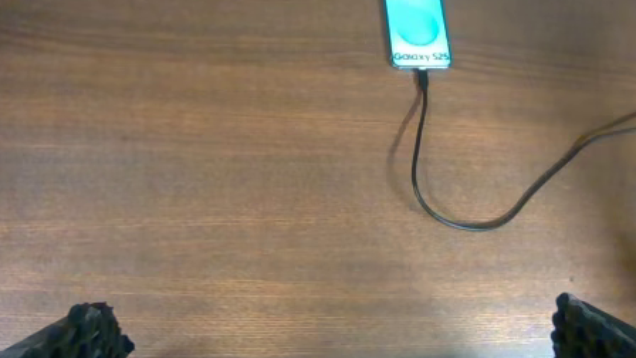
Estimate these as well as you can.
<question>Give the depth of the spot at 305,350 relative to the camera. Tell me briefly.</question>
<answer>In this image, the depth of the spot at 305,350 is roughly 422 millimetres.</answer>
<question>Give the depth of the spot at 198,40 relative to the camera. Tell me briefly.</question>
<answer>In this image, the depth of the spot at 198,40 is roughly 486 millimetres.</answer>
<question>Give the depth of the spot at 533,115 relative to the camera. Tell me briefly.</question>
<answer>In this image, the depth of the spot at 533,115 is roughly 514 millimetres.</answer>
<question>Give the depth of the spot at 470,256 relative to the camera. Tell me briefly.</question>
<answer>In this image, the depth of the spot at 470,256 is roughly 463 millimetres.</answer>
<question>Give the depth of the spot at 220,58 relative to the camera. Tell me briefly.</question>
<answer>In this image, the depth of the spot at 220,58 is roughly 483 millimetres.</answer>
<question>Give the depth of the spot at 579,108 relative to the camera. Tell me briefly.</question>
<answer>In this image, the depth of the spot at 579,108 is roughly 524 millimetres.</answer>
